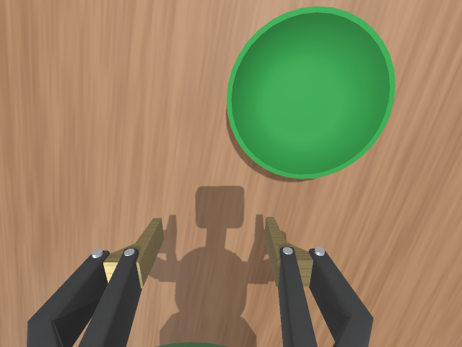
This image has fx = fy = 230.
In camera coordinates, the bowl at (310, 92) has a depth of 15.7 centimeters.
In camera coordinates, the spot at (338, 212) has a depth of 18.1 centimeters.
In camera coordinates, the spot at (356, 139) has a depth of 15.0 centimeters.
